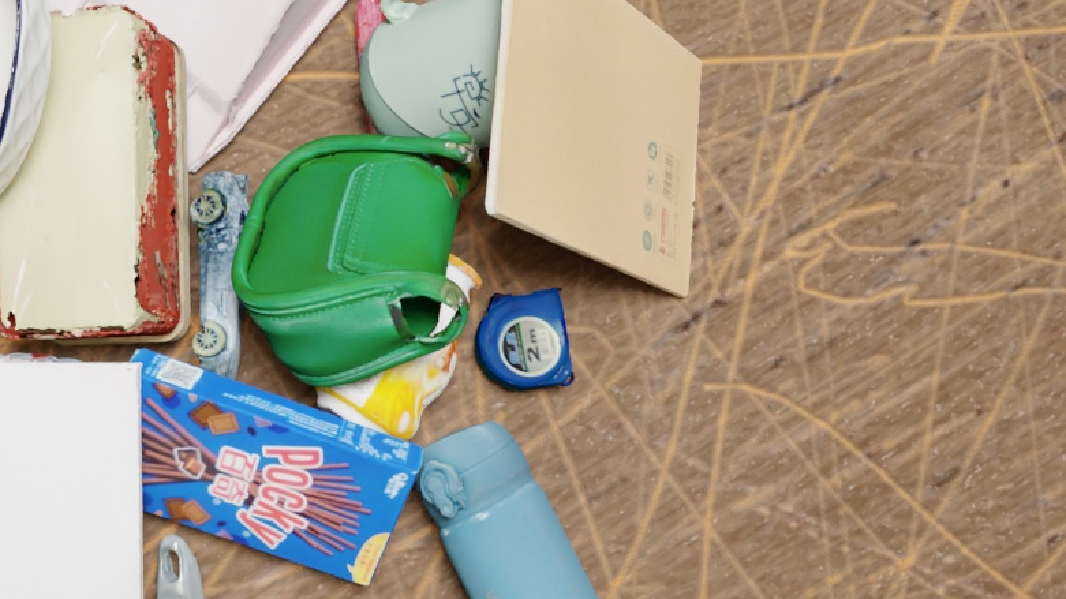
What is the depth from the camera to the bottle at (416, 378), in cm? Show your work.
Edge pixels: (339, 416), (480, 275)
True size parallel to the image plane ~ 10.9 cm
Apparent size = sqrt((480 - 339)**2 + (416 - 275)**2) = 199 px
Focal length ~ 1250 px
Depth = focal length * true size / apparent size = 1250 * 10.9 / 199 = 68.5 cm
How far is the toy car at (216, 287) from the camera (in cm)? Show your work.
Edge pixels: (223, 171), (210, 371)
True size parallel to the image plane ~ 10.8 cm
Apparent size = sqrt((223 - 210)**2 + (371 - 171)**2) = 200 px
Depth = focal length * true size / apparent size = 1250 * 10.8 / 200 = 67.5 cm
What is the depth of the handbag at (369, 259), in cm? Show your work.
Edge pixels: (354, 135), (354, 382)
True size parallel to the image plane ~ 12.7 cm
Apparent size = 382 - 135 = 247 px
Depth = focal length * true size / apparent size = 1250 * 12.7 / 247 = 64.3 cm
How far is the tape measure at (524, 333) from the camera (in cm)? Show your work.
Edge pixels: (524, 294), (524, 390)
True size parallel to the image plane ~ 5.4 cm
Apparent size = 390 - 294 = 96 px
Depth = focal length * true size / apparent size = 1250 * 5.4 / 96 = 70.3 cm
